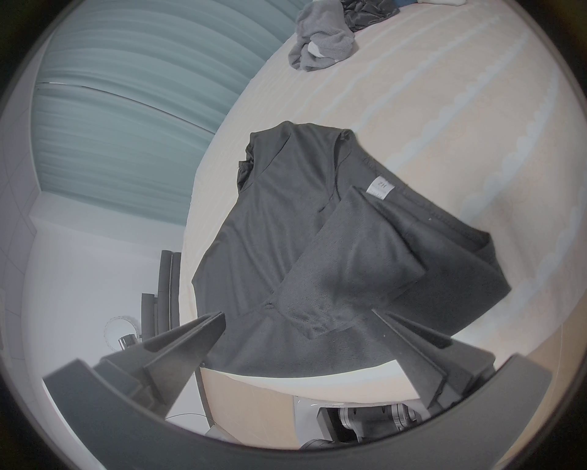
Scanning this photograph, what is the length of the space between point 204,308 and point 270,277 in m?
0.332

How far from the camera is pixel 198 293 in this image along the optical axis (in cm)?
45.9

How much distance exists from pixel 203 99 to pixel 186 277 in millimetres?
1395

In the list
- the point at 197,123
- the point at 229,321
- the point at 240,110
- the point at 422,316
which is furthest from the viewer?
the point at 197,123

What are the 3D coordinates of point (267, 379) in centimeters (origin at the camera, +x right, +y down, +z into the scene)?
(-3.9, 21.9, 18.8)

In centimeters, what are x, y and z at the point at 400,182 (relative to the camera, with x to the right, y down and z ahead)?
(9.8, -4.7, 12.3)

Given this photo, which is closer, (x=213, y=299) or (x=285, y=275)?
(x=285, y=275)

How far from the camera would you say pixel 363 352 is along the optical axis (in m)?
0.112

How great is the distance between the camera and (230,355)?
0.259 metres

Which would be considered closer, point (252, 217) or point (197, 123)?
point (252, 217)

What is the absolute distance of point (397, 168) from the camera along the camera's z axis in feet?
0.420

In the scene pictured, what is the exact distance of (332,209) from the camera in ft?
0.555

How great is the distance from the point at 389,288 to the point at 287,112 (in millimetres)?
368

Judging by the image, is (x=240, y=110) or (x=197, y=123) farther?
(x=197, y=123)

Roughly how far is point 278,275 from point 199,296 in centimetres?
39.1

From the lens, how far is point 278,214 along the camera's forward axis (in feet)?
0.770

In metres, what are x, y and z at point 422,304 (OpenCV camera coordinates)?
(0.094, 0.051, 0.090)

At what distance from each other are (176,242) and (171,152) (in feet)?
4.198

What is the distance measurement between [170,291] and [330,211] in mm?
2248

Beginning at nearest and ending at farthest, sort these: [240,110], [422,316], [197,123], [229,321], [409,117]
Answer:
[422,316]
[409,117]
[229,321]
[240,110]
[197,123]

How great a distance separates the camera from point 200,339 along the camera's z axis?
64 millimetres

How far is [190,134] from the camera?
3.813 ft

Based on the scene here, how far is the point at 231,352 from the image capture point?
25.7 cm
